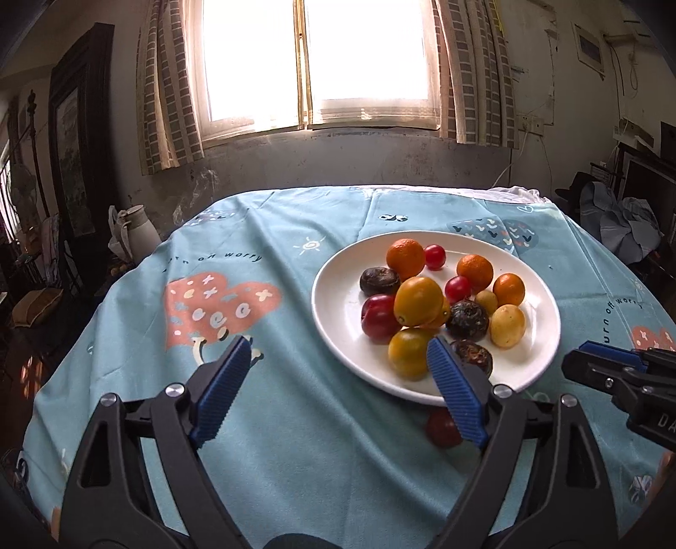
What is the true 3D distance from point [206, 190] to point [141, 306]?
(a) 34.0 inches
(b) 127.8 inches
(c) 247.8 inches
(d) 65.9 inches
a
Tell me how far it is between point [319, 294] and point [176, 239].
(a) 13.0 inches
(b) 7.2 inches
a
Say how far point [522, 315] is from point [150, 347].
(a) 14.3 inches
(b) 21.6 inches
a
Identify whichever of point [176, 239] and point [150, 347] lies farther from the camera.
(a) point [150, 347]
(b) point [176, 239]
b
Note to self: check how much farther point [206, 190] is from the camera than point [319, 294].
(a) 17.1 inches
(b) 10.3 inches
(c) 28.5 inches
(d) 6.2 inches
c
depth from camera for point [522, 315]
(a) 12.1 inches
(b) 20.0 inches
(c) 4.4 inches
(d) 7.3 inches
d
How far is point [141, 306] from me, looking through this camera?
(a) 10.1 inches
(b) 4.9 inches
a
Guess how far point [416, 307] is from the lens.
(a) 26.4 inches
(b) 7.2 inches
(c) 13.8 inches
b
